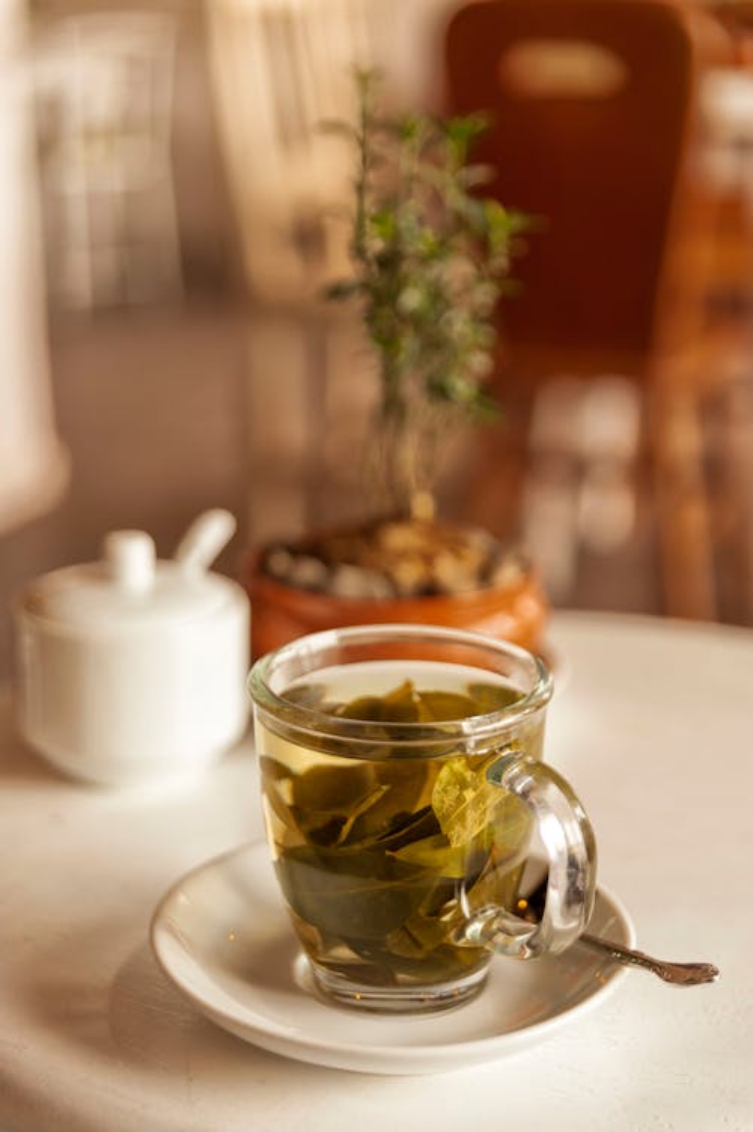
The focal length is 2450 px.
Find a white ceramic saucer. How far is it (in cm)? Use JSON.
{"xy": [282, 998], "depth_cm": 73.7}
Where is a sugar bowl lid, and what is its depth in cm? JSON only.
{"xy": [137, 582], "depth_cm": 91.4}
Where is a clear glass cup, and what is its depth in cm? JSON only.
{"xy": [414, 811], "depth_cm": 71.4}
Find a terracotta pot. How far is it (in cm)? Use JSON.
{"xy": [452, 611], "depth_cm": 95.4}
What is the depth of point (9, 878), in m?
0.830
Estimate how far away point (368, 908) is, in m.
0.718
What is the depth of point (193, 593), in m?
0.920
